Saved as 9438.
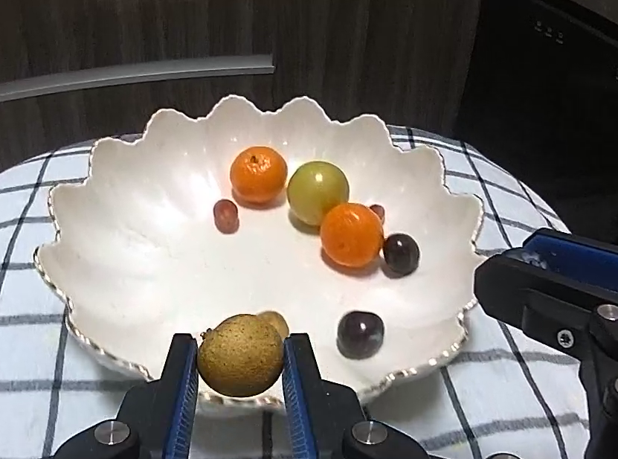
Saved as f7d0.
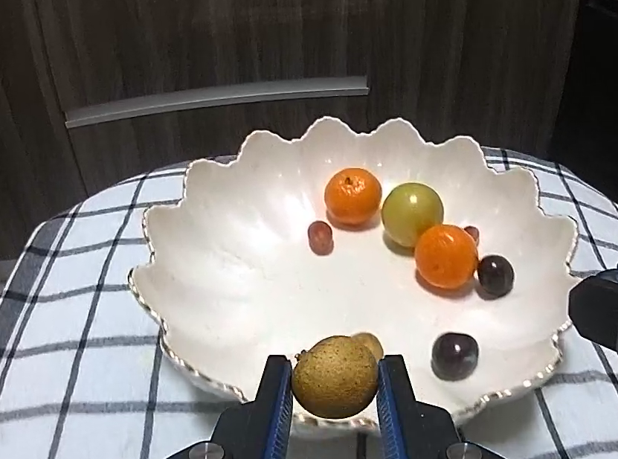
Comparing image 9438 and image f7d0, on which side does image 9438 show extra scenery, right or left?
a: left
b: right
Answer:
b
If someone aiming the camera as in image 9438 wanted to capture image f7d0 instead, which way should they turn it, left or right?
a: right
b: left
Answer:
b
